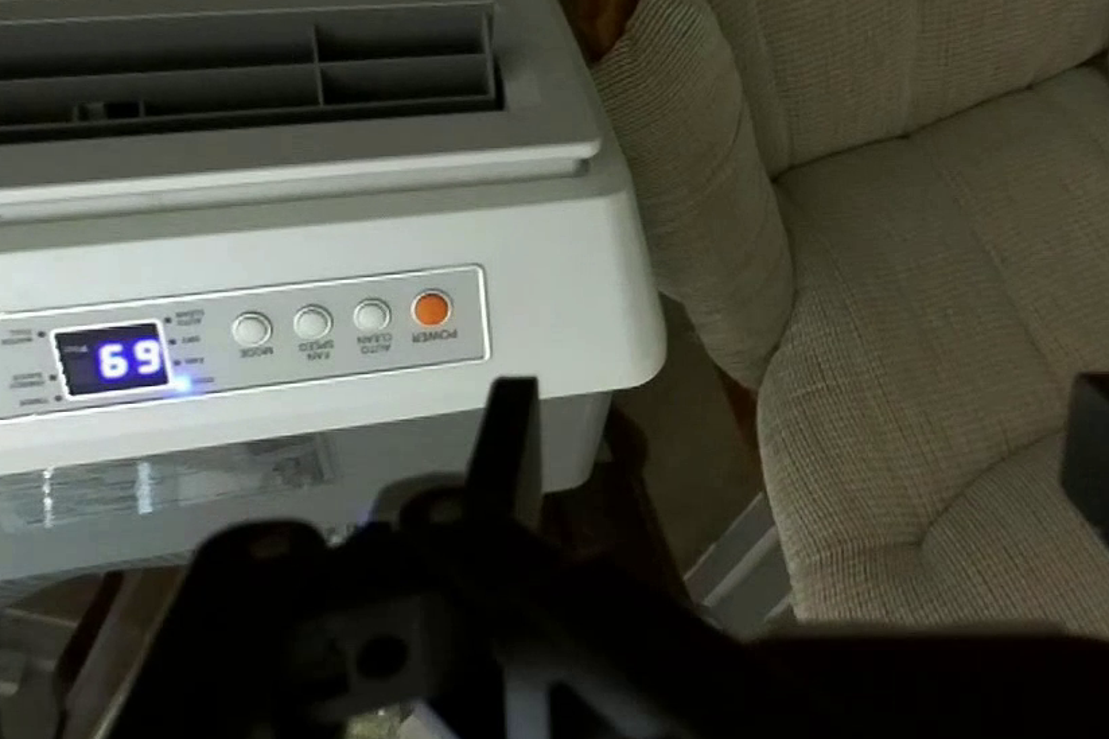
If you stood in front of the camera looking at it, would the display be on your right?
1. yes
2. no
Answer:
1
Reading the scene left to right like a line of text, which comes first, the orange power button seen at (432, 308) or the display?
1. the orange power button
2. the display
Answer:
2
